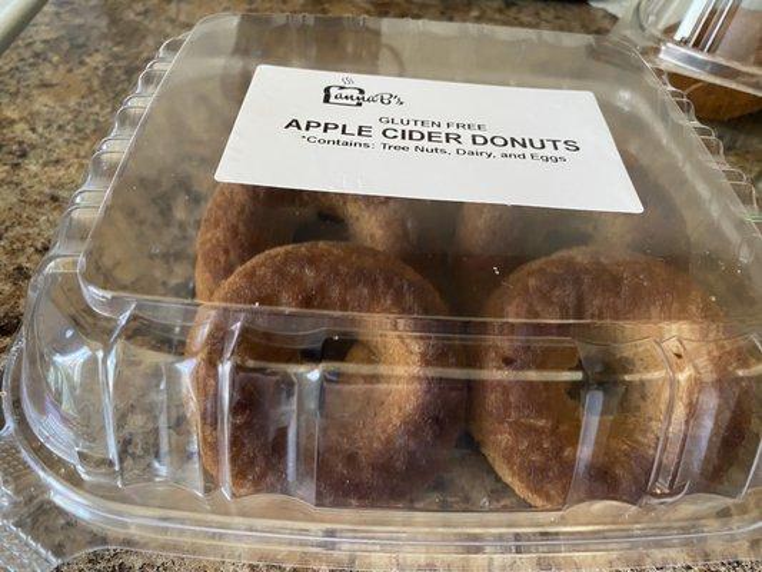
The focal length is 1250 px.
Question: What's the camera's distance to the apple cider donut located at column 356, row 402?
A) 5.7 in
B) 2.7 in
C) 1.3 in
D) 12.1 in
Answer: D

Question: I'm about to grab the apple cider donut located at column 356, row 402. How wide is it?
A) 2.8 in
B) 26.2 in
C) 12.4 in
D) 5.9 in
Answer: A

Question: How long is the white label sticker please?
A) 4.3 in
B) 6.1 in
Answer: A

